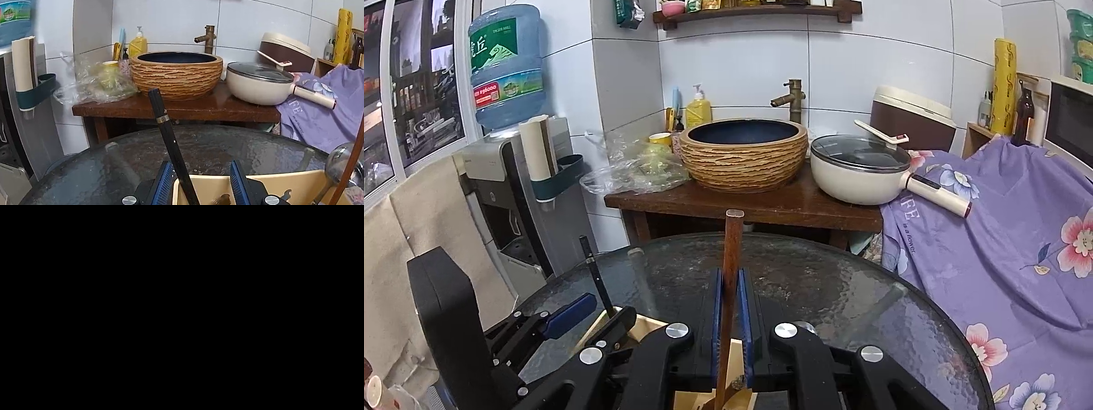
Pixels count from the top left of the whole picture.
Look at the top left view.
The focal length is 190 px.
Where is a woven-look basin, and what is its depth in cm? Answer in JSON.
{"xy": [176, 74], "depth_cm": 61.2}
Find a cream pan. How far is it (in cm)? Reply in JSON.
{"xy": [259, 88], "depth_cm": 64.4}
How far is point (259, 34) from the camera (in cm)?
97.9
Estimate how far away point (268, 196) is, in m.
0.078
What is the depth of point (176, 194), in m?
0.124
